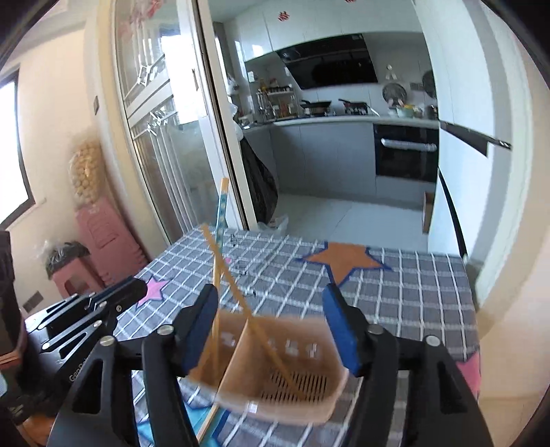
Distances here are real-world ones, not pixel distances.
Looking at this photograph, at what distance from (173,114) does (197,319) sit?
0.69 m

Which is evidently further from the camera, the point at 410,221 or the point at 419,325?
the point at 410,221

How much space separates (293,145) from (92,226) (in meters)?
1.83

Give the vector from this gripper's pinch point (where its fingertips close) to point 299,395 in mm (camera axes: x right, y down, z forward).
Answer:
(34, 149, 63)

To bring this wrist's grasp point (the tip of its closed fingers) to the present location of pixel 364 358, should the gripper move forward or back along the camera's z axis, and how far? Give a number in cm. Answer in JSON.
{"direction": "back", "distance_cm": 6.7}

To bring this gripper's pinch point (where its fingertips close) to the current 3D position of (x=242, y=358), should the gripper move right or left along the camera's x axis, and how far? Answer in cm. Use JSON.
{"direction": "left", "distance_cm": 2.5}

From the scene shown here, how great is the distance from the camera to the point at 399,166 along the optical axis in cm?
141.7

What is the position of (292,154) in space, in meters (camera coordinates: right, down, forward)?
(0.229, -0.786, 1.954)

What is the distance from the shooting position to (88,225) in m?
1.01

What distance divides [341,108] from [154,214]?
1.92 metres

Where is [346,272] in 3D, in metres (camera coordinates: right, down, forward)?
(0.147, 0.071, 0.380)

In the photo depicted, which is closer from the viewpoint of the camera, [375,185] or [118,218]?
[118,218]

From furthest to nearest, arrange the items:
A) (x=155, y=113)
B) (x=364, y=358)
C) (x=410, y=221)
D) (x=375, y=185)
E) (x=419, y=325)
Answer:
(x=375, y=185) > (x=410, y=221) > (x=155, y=113) > (x=419, y=325) > (x=364, y=358)

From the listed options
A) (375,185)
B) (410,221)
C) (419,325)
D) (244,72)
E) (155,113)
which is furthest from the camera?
(244,72)

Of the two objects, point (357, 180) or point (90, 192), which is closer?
point (90, 192)

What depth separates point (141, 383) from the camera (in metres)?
0.23

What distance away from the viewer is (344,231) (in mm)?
1505

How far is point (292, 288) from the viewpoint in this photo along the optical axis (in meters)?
0.37

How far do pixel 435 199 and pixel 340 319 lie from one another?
1319 mm

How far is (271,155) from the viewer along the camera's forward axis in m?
2.07

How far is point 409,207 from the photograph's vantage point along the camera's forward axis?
154.0 cm

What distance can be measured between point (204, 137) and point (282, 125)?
5.169 feet

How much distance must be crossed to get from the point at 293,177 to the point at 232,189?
1638mm

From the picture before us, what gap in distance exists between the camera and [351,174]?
1.72 meters

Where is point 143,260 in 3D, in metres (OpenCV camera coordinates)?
(-0.931, 0.187, 1.364)

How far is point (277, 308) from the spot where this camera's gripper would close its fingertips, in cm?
22.7

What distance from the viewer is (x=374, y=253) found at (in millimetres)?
406
